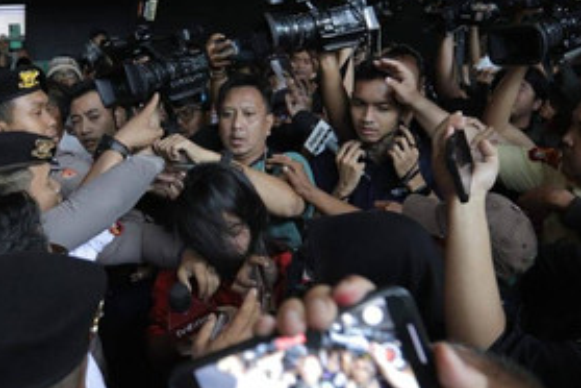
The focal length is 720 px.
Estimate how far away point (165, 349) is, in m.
1.79
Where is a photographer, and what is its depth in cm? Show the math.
Location: (367, 153)
Endpoints: (334, 213), (394, 92)
Span in pixels = sqrt((394 - 334)^2 + (213 - 92)^2) = 135 px
Real span: about 47.0 cm
Depth = focal length * real span / span in pixels = 720 * 47.0 / 135 = 250.7 cm
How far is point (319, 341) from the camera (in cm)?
79.3
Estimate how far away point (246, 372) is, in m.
0.78
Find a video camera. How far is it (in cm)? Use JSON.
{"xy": [327, 11], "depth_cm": 213.7}
